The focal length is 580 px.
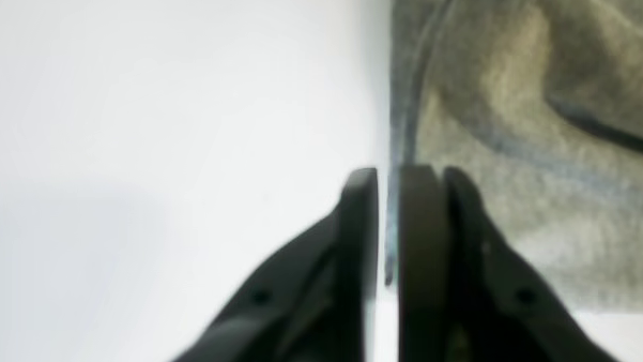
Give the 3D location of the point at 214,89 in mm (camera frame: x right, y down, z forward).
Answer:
(-32, -28, 190)

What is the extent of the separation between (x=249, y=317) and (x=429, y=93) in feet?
0.379

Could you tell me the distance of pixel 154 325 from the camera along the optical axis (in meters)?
0.193

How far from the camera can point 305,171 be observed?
18.5cm

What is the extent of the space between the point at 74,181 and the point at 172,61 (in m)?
0.049

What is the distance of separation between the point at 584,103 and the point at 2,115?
0.182 m

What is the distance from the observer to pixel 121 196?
19.5 centimetres

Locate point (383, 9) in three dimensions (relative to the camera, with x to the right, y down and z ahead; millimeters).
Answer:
(20, -52, 182)

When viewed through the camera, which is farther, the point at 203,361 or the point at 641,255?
the point at 641,255

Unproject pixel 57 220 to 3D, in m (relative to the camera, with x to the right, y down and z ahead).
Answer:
(-0.083, 0.013, 0.199)

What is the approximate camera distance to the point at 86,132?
0.197 metres

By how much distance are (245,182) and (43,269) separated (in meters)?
0.072

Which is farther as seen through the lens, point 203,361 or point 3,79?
point 3,79

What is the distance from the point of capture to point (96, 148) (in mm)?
196

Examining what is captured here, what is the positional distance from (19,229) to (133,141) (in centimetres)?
4.7

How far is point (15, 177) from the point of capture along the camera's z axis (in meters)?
0.201

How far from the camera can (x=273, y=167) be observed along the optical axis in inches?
7.35

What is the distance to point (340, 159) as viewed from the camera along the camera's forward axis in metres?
0.183

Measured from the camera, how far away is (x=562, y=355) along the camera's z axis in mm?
67

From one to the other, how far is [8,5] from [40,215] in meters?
0.066
